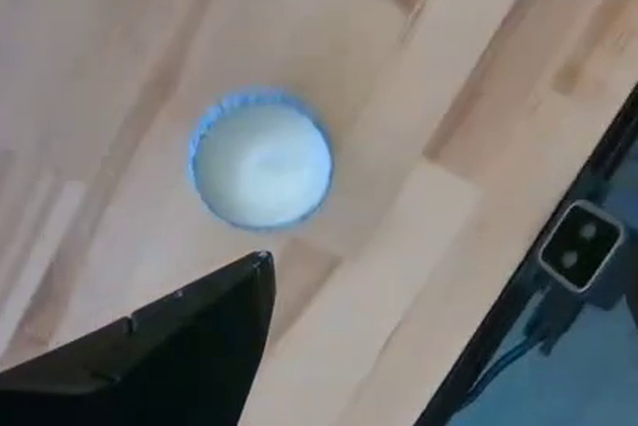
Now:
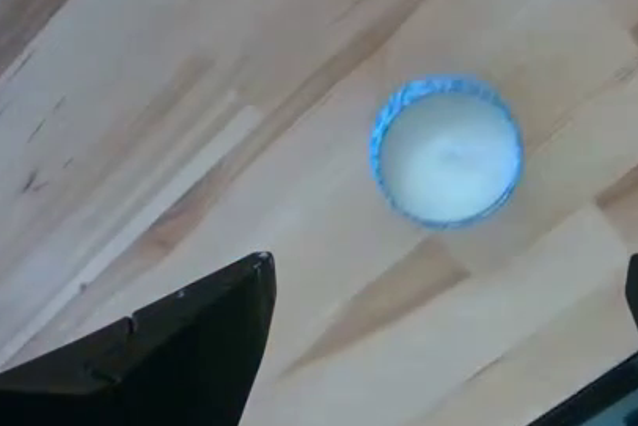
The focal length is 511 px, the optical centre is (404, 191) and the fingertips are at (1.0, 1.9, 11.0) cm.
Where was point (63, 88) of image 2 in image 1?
out of view
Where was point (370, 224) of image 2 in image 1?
[230, 248]
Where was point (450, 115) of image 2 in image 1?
[249, 129]
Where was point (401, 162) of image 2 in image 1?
[223, 185]
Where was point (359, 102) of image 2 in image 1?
[172, 144]
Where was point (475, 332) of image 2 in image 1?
[369, 307]
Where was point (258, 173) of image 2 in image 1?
[105, 240]
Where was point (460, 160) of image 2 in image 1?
[278, 164]
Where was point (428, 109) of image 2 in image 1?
[226, 130]
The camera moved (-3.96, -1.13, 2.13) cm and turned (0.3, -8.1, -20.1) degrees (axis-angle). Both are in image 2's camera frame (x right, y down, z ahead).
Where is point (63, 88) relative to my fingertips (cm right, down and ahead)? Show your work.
Same point in image 1: out of view, so can't triangulate
Depth ≈ 21.9 cm
Right of the camera ≈ -14.8 cm
Down from the camera ≈ -4.5 cm
Offset = (right, down, depth) - fingertips = (-14.8, -4.5, 21.9) - (1.0, 1.9, 11.0) = (-15.8, -6.4, 10.9) cm
Between the fingers? no
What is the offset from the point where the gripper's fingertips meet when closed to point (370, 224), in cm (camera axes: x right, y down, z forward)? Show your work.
Same point in image 1: (230, 248)
Lens distortion: small
With the camera's turn undone = (230, 248) rotated by (-0.3, 8.1, 20.1) degrees = (297, 200)
Disparity in x = 297 - 370 = -73 px
Pixels from centre = 297 - 404 = -107 px
Depth = (focal length · move right - pixels from centre · move ahead) / disparity = (511 · (-3.96) - (-107) · 2.13) / (-73) = (-2023.56 - (-227.91)) / (-73) = -1795.65 / (-73) = 24.6 cm
Right of the camera = (x - centre x) · depth / focal length = (370 - 404) · 24.6 / 511 = -1.6 cm
Down from the camera = (y - centre y) · depth / focal length = (224 - 191) · 24.6 / 511 = 1.6 cm
Offset = (right, down, depth) - fingertips = (-1.6, 1.6, 24.6) - (1.0, 1.9, 11.0) = (-2.6, -0.3, 13.6) cm
Between the fingers? no
